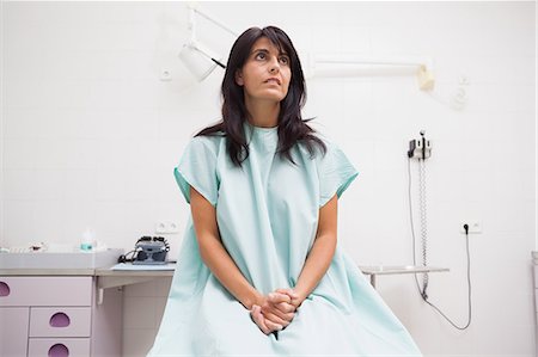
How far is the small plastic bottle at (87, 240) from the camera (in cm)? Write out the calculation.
Edges: (88, 229), (84, 251)
Real size ≈ 11.6 cm
Size in the image = √((88 − 84)² + (251 − 229)²) = 22 px
Focal length ≈ 440 px
Distance from the camera = focal length × real size / size in the image = 440 × 11.6 / 22 = 232.0 cm
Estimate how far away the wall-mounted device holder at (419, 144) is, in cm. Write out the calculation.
Edges: (422, 130), (422, 160)
Real size ≈ 17.1 cm
Size in the image = 160 − 130 = 30 px
Distance from the camera = focal length × real size / size in the image = 440 × 17.1 / 30 = 250.8 cm
